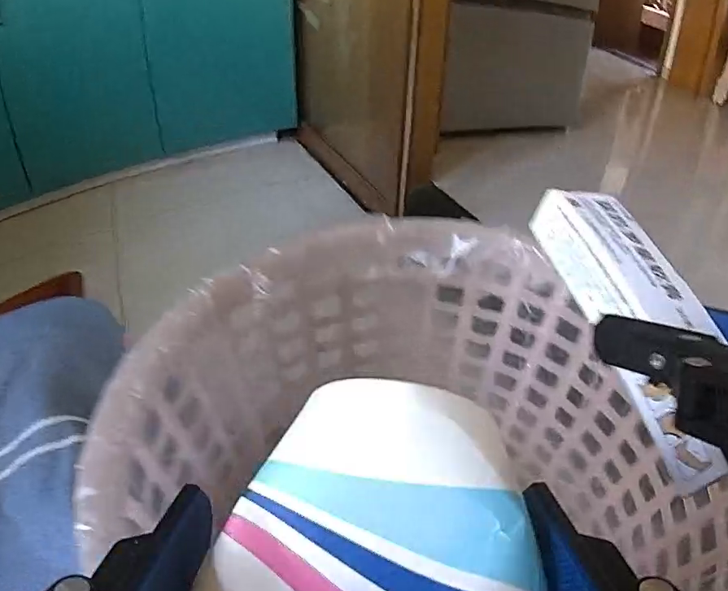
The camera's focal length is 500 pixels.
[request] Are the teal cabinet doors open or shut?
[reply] The teal cabinet doors are shut.
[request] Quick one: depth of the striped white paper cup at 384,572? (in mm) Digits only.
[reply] 80
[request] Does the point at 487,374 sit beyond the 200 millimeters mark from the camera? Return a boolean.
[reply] true
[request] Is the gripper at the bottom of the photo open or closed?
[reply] Open, around an object
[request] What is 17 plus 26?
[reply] 17 plus 26 is 43.
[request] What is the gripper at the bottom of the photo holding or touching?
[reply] A white paper cup with coloured stripes
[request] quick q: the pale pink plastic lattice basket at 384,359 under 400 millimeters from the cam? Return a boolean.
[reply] true
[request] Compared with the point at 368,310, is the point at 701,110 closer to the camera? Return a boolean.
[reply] false
